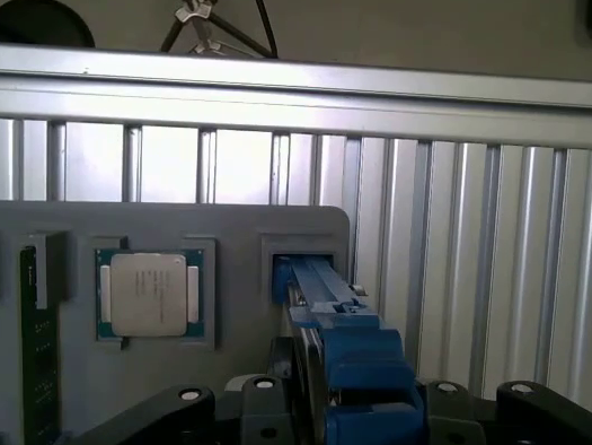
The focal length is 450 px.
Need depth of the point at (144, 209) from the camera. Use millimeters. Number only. 225
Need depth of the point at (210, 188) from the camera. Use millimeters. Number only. 242
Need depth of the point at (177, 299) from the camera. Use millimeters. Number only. 222
